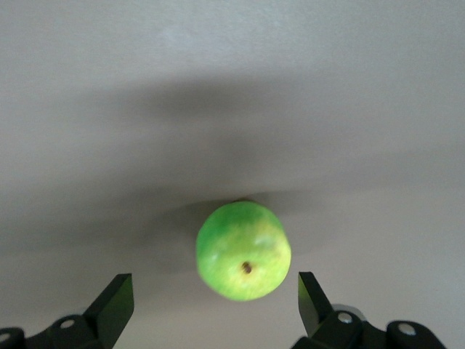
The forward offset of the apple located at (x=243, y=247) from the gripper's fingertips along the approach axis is 0.058 meters.
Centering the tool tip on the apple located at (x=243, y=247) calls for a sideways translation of 0.018 meters to the right.
